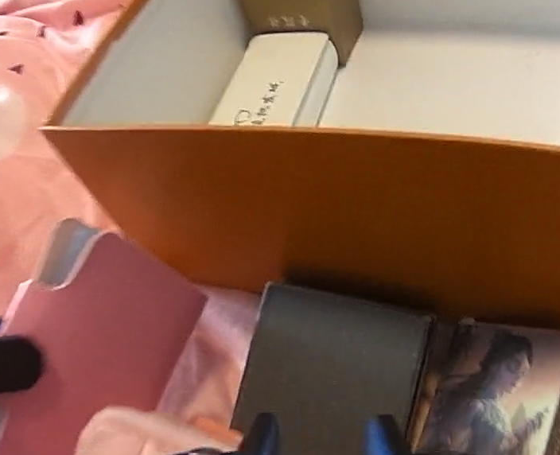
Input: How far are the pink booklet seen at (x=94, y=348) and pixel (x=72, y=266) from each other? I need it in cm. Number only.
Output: 3.1
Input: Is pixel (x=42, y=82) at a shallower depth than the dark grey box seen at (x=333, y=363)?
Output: No
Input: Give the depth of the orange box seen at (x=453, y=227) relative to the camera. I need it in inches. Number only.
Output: 7.7
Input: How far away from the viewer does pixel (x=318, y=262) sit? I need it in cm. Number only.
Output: 24.5
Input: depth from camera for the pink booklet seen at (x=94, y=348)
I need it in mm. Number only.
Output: 207
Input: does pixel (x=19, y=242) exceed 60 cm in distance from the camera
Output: No
